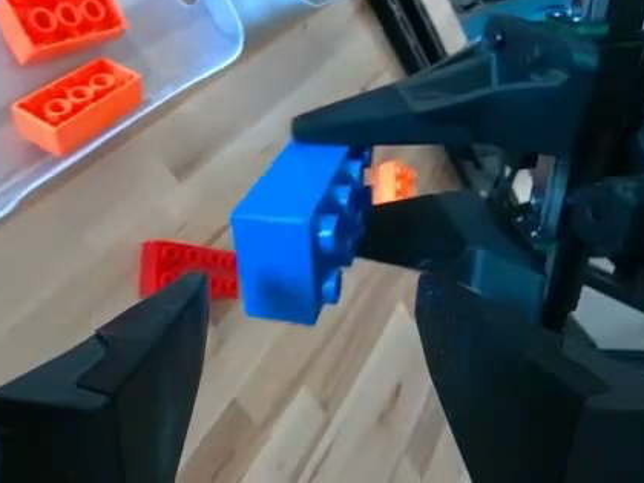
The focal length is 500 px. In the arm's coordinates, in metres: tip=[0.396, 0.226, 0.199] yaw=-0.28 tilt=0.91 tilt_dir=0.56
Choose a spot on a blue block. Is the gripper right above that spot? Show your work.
Blue block: pixel (298, 215)
Going straight down, the gripper lands at: (38, 331)
Offset right in the picture ≈ 0.009 m
Offset up in the picture ≈ 0.024 m
Picture right, in the arm's axes = (cos(yaw), sin(yaw)) = (cos(-0.28), sin(-0.28)) = (0.961, -0.276)
Picture up, in the arm's axes = (-sin(yaw), cos(yaw)) = (0.276, 0.961)
Move = offset right · picture right + offset up · picture up = 0.009 · (0.961, -0.276) + 0.024 · (0.276, 0.961) = (0.015, 0.021) m
New position = tip + move = (0.396, 0.226) + (0.015, 0.021) = (0.411, 0.247) m
Distance to move = √(0.015² + 0.021²) = 0.026 m
Lined up (within 0.02 m)? 0.026 ≥ 0.02, so no
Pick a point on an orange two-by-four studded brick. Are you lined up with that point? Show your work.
Orange two-by-four studded brick: pixel (393, 178)
Going straight down, the gripper lands at: (38, 331)
Offset right in the picture ≈ 0.302 m
Offset up in the picture ≈ 0.151 m
Picture right, in the arm's axes = (cos(yaw), sin(yaw)) = (cos(-0.28), sin(-0.28)) = (0.961, -0.276)
Picture up, in the arm's axes = (-sin(yaw), cos(yaw)) = (0.276, 0.961)
Move = offset right · picture right + offset up · picture up = 0.302 · (0.961, -0.276) + 0.151 · (0.276, 0.961) = (0.332, 0.062) m
New position = tip + move = (0.396, 0.226) + (0.332, 0.062) = (0.728, 0.288) m
Distance to move = √(0.332² + 0.062²) = 0.338 m
Lined up (within 0.02 m)? 0.338 ≥ 0.02, so no
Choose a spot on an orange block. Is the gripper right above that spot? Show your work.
Orange block: pixel (66, 114)
Going straight down, the gripper lands at: (38, 331)
Offset right in the picture ≈ -0.009 m, ignoring height (the point only appears right of the landing spot because of the viewpoint)
Offset up in the picture ≈ 0.111 m
Picture right, in the arm's axes = (cos(yaw), sin(yaw)) = (cos(-0.28), sin(-0.28)) = (0.961, -0.276)
Picture up, in the arm's axes = (-sin(yaw), cos(yaw)) = (0.276, 0.961)
Move = offset right · picture right + offset up · picture up = -0.009 · (0.961, -0.276) + 0.111 · (0.276, 0.961) = (0.022, 0.109) m
New position = tip + move = (0.396, 0.226) + (0.022, 0.109) = (0.418, 0.335) m
Distance to move = √(0.022² + 0.109²) = 0.111 m
Lined up (within 0.02 m)? 0.111 ≥ 0.02, so no
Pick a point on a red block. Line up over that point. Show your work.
Red block: pixel (169, 258)
Going straight down, the gripper lands at: (38, 331)
Offset right in the picture ≈ 0.065 m
Offset up in the picture ≈ 0.045 m
Picture right, in the arm's axes = (cos(yaw), sin(yaw)) = (cos(-0.28), sin(-0.28)) = (0.961, -0.276)
Picture up, in the arm's axes = (-sin(yaw), cos(yaw)) = (0.276, 0.961)
Move = offset right · picture right + offset up · picture up = 0.065 · (0.961, -0.276) + 0.045 · (0.276, 0.961) = (0.075, 0.025) m
New position = tip + move = (0.396, 0.226) + (0.075, 0.025) = (0.471, 0.251) m
Distance to move = √(0.075² + 0.025²) = 0.079 m
Lined up before the move (within 0.02 m)? 0.079 ≥ 0.02, so no
